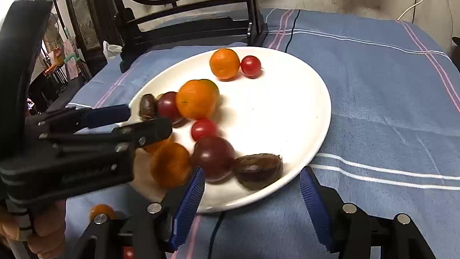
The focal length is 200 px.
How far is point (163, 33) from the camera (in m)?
0.397
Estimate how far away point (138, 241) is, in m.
0.052
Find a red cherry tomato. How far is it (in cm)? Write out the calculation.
Location: (251, 64)
Endpoints: (250, 55), (250, 77)
Size in pixels = 77 - 55 = 22 px
True size ~ 3.1 cm
Distance = focal length * true size / size in pixels = 200 * 3.1 / 22 = 28.2 cm
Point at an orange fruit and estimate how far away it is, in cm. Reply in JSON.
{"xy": [224, 63], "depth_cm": 26.2}
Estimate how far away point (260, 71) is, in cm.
28.1
